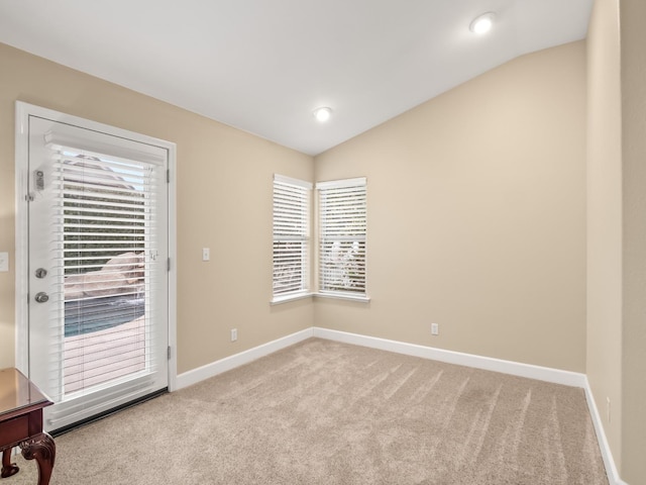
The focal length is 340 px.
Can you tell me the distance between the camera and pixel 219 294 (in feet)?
10.8

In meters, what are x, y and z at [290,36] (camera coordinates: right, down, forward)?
(-0.24, -1.48, 2.41)

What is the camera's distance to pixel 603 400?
214 centimetres

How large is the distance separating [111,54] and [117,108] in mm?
396

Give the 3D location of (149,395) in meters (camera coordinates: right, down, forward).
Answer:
(-1.40, 1.24, 2.71)

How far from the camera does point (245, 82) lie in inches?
110

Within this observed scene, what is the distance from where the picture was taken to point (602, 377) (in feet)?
7.20

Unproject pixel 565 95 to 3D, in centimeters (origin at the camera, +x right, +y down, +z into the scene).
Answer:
(218, -132, 301)

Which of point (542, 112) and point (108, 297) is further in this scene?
point (542, 112)

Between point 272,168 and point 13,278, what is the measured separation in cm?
250

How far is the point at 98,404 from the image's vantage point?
94.6 inches

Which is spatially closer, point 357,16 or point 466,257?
point 357,16

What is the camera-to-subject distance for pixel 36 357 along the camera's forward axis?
209 centimetres

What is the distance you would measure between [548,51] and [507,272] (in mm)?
2079

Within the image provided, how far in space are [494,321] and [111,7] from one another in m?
3.86

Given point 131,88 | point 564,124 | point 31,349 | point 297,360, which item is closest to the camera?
point 31,349

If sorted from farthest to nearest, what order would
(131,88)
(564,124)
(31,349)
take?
(564,124)
(131,88)
(31,349)

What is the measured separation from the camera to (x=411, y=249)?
3799 millimetres

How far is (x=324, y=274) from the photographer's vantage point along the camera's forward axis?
4.54 metres

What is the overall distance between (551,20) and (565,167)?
121 centimetres

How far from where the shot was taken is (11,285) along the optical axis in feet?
6.58

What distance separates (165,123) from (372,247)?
2.53m

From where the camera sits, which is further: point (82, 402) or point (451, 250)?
point (451, 250)
